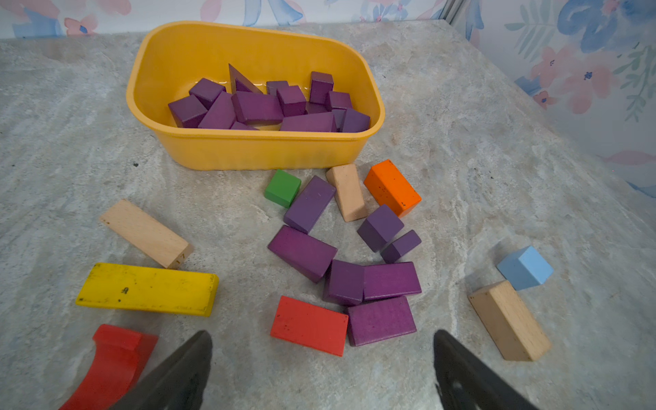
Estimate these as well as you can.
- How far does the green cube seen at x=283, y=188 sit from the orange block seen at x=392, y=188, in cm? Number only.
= 11.8
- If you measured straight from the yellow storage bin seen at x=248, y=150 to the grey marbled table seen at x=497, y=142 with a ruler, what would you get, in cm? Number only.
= 39.3
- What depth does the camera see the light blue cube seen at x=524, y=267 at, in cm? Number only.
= 23.8
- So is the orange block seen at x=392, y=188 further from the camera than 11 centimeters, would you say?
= Yep
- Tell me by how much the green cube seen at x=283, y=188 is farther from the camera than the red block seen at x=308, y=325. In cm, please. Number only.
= 5.5
